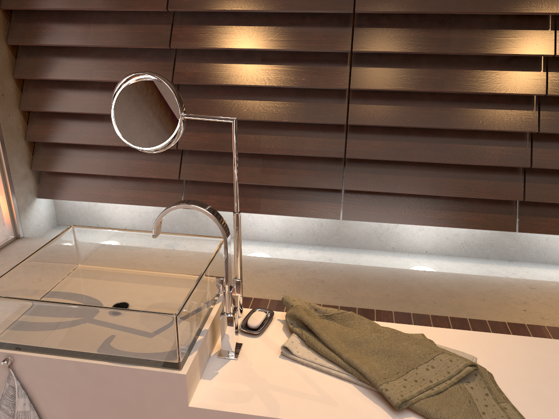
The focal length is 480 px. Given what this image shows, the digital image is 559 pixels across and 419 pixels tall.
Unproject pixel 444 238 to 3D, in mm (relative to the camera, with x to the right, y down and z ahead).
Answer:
(1013, 180, 2979)

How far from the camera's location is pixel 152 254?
1.23 metres

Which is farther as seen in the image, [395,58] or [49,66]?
[49,66]

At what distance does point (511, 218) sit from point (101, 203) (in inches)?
101

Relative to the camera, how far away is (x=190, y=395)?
95 cm

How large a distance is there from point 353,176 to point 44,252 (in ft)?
6.36

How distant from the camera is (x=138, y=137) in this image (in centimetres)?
110

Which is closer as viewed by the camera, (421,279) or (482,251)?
(421,279)

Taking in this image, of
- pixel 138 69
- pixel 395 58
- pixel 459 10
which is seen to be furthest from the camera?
pixel 138 69

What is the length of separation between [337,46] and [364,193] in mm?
852

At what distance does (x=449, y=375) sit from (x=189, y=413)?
1.72 ft

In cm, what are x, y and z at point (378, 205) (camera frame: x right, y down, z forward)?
(58, -2, 283)

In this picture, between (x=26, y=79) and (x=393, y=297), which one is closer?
(x=393, y=297)

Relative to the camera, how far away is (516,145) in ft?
8.50

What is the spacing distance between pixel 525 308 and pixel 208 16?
222cm

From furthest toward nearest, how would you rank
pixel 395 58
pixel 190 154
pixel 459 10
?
pixel 190 154 → pixel 395 58 → pixel 459 10

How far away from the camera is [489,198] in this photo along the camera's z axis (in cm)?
266

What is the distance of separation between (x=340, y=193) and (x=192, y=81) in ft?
3.50

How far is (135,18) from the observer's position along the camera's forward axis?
2689mm

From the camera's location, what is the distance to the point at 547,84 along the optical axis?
2.44 meters

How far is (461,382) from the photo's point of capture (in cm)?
98

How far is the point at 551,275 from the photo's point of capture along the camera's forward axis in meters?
2.80

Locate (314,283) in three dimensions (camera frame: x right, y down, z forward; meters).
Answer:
(0.19, 0.39, 2.56)
